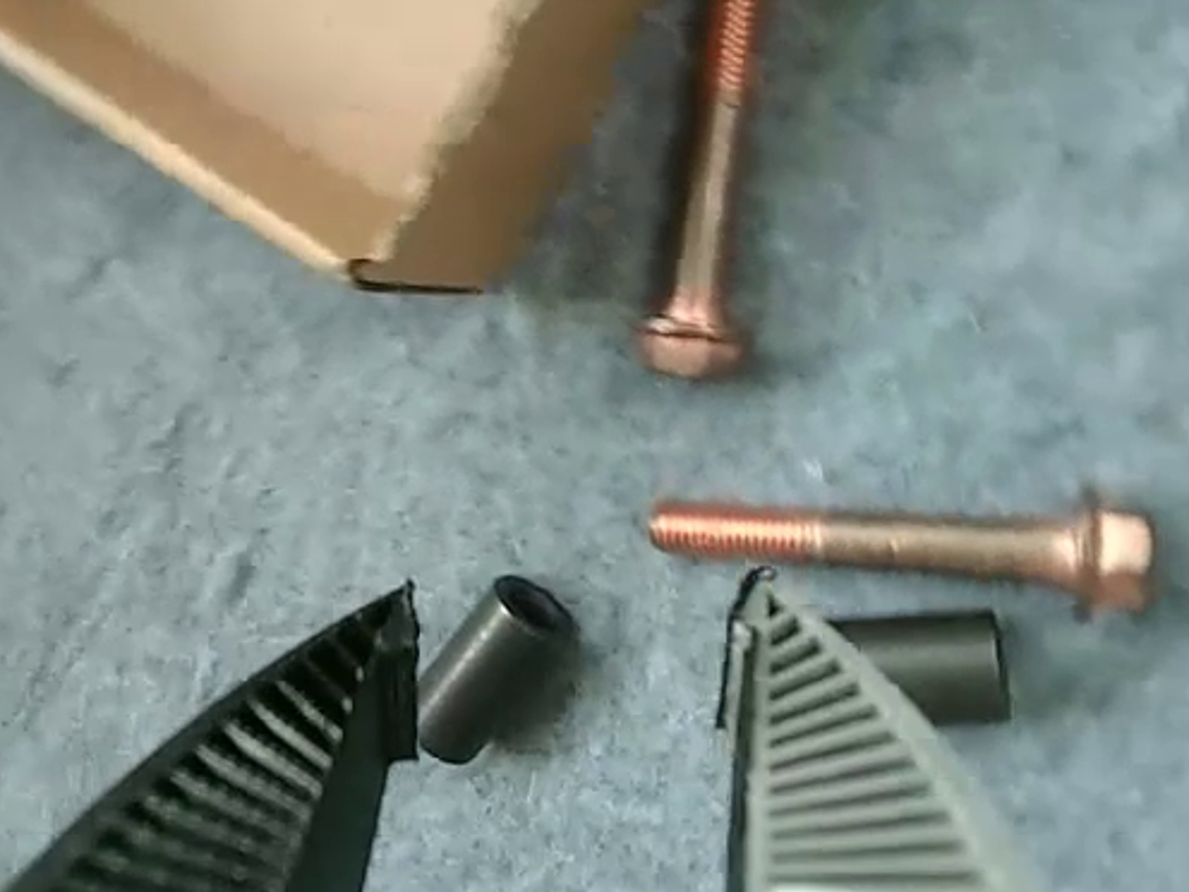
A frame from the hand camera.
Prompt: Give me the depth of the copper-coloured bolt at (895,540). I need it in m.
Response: roughly 0.168 m

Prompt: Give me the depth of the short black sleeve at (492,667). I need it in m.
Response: roughly 0.195 m

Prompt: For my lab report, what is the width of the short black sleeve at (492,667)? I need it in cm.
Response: roughly 1.8 cm

